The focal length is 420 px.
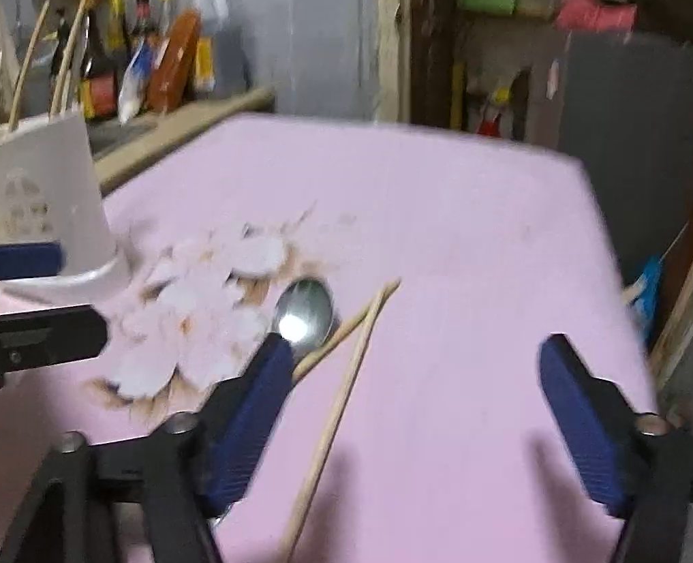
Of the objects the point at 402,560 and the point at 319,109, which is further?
the point at 319,109

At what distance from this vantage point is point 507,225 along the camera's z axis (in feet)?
0.995

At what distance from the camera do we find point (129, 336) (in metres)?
0.232

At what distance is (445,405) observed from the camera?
7.26 inches

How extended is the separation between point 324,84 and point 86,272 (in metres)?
0.601

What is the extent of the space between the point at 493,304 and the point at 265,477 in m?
0.158

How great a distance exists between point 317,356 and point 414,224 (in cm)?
14.4

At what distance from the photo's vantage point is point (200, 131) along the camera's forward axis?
1.938ft

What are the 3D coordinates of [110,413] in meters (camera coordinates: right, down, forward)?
(-0.126, 0.072, 0.189)

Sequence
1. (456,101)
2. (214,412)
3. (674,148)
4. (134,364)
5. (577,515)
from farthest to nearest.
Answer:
(456,101), (674,148), (134,364), (577,515), (214,412)

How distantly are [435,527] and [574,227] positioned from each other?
0.835 ft

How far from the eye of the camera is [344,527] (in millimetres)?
144

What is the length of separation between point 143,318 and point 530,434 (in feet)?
0.744

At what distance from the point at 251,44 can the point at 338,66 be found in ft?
0.620

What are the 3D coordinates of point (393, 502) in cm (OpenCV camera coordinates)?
(1.5, 8.9, 15.0)

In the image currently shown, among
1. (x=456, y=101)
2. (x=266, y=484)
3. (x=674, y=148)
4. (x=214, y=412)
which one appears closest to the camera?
(x=214, y=412)

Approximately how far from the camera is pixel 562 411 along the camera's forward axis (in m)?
0.088

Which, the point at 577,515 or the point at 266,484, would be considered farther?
the point at 266,484

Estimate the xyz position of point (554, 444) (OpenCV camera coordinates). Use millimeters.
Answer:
(87, 74, 157)

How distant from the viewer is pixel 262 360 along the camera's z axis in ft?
0.335

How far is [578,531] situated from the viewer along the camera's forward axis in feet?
0.405

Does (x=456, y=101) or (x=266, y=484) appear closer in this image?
(x=266, y=484)

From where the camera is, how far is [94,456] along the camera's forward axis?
7.0cm
